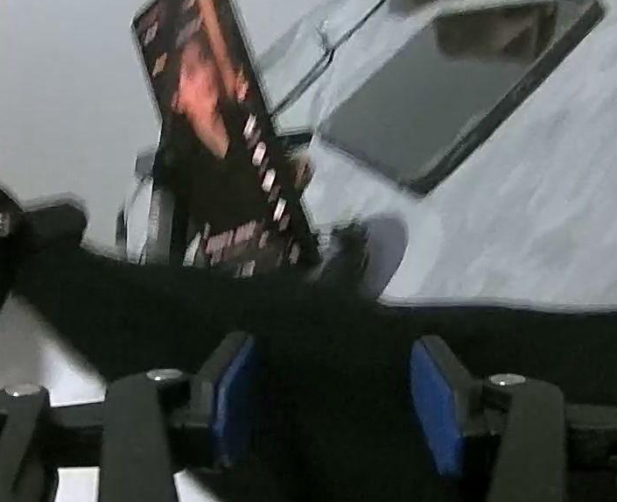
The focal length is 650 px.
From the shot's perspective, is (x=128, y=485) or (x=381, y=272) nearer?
(x=128, y=485)

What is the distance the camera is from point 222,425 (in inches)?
3.95

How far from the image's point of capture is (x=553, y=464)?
0.237 feet

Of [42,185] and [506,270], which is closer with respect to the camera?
[506,270]

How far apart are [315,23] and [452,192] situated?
0.72m

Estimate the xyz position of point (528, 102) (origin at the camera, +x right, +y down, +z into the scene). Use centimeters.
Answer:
(11.9, -7.9, 33.1)

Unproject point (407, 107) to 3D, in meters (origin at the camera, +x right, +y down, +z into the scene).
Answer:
(0.071, -0.103, 0.457)

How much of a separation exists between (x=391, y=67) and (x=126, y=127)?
4.027 ft

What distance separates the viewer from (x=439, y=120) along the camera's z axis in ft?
1.29

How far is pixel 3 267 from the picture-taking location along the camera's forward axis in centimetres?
24.5

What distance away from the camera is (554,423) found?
83 mm

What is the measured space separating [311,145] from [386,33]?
18.8cm

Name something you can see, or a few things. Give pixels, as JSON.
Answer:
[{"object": "white garment", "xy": [29, 364]}]

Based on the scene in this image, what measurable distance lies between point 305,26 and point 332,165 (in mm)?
571

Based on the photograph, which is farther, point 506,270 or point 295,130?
point 295,130

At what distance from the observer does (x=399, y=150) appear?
1.341 ft

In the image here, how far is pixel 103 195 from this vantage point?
1707mm

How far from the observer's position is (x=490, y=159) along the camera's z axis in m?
0.32
